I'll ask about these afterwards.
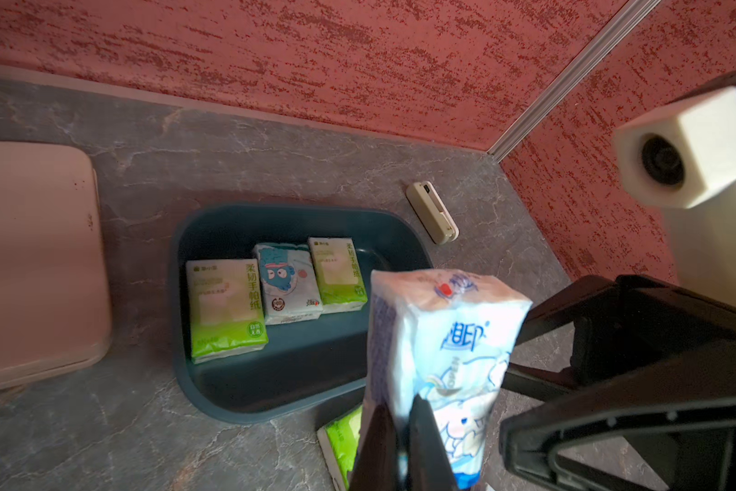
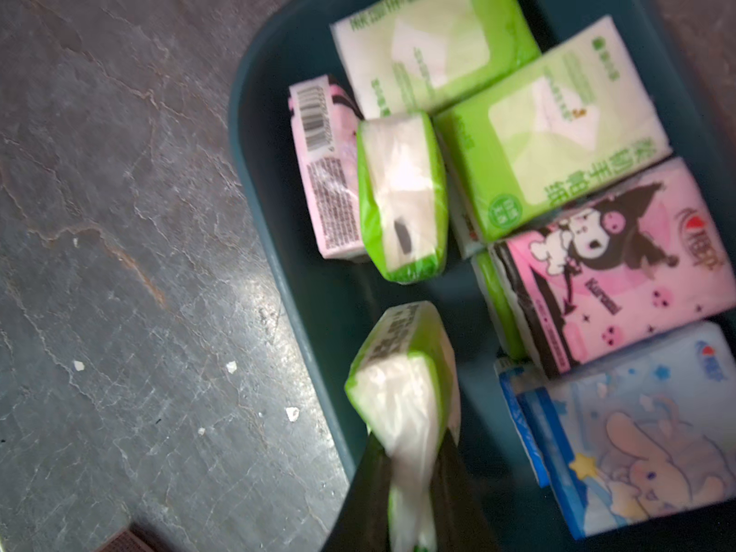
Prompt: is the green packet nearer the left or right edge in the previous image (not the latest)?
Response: Left

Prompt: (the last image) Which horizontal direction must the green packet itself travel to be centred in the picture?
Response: Left

